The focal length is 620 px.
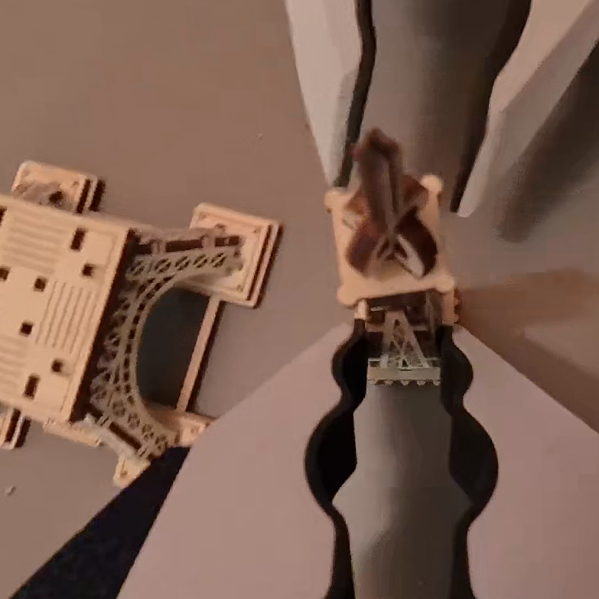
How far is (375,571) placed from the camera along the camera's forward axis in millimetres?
155

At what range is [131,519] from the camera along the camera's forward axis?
0.085m

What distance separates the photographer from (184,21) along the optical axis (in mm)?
213

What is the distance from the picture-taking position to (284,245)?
0.186 meters

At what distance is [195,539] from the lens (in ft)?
0.262

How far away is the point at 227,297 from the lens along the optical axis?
0.183 meters
